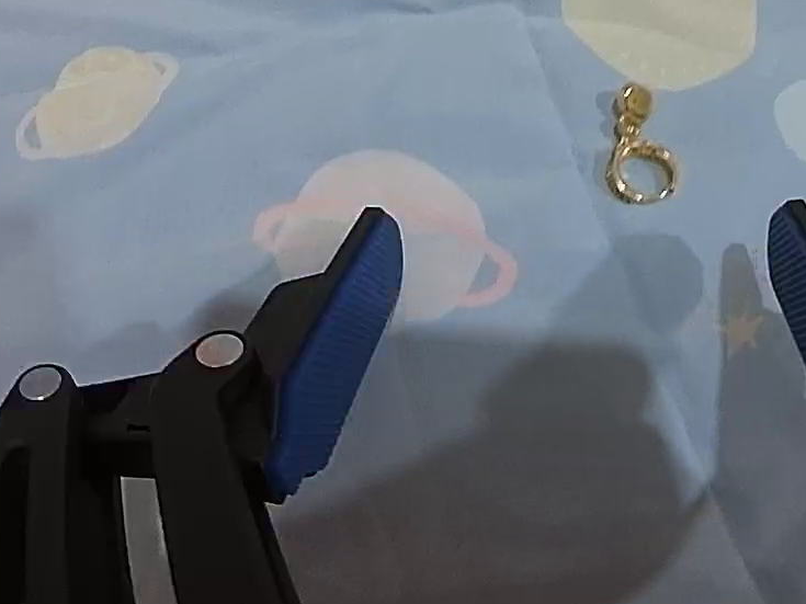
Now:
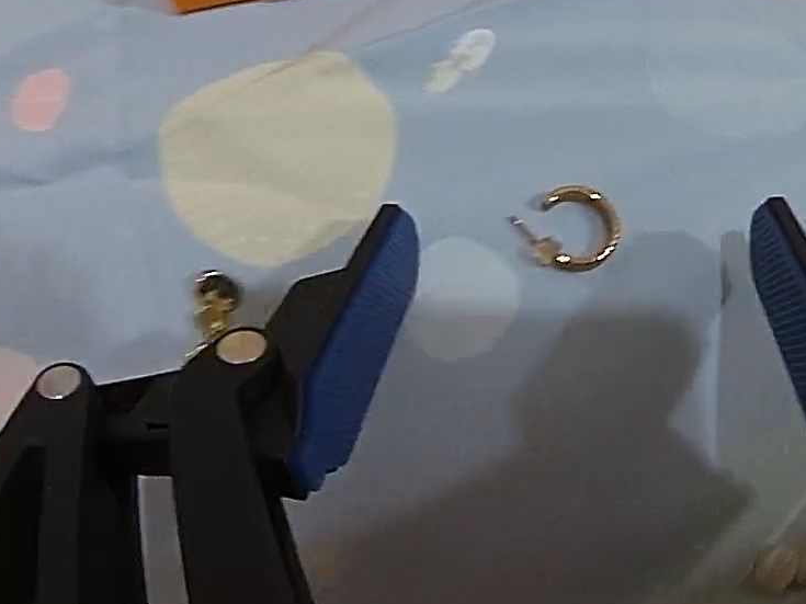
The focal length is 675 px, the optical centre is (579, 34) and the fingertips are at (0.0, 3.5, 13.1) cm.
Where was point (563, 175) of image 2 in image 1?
out of view
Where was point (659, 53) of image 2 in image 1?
out of view
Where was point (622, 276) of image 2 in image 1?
out of view
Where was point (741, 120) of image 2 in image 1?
out of view
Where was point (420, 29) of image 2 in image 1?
out of view
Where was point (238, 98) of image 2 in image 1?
out of view
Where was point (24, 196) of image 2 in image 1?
[405, 21]
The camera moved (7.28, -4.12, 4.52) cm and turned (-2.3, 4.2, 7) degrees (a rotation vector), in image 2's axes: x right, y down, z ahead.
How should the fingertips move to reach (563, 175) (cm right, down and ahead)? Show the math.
Same point in image 1: out of view, so can't triangulate
Estimated depth: about 14.1 cm
Right of the camera = (x - centre x) * depth / focal length = (563 - 579) * 14.1 / 675 = -0.3 cm
Down from the camera = (y - centre y) * depth / focal length = (175 - 34) * 14.1 / 675 = 2.9 cm
Offset = (right, down, depth) - fingertips = (-0.3, 2.9, 14.1) - (0.0, 3.5, 13.1) = (-0.3, -0.6, 1.0) cm
If I closed now, would that point be between the fingertips? maybe
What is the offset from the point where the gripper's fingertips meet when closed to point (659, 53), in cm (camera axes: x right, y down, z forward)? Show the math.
Same point in image 1: out of view, so can't triangulate
Estimated depth: about 16.5 cm
Right of the camera = (x - centre x) * depth / focal length = (659 - 579) * 16.5 / 675 = 2.0 cm
Down from the camera = (y - centre y) * depth / focal length = (53 - 34) * 16.5 / 675 = 0.5 cm
Offset = (right, down, depth) - fingertips = (2.0, 0.5, 16.5) - (0.0, 3.5, 13.1) = (2.0, -3.0, 3.4) cm
If I closed now, would that point be between the fingertips? no
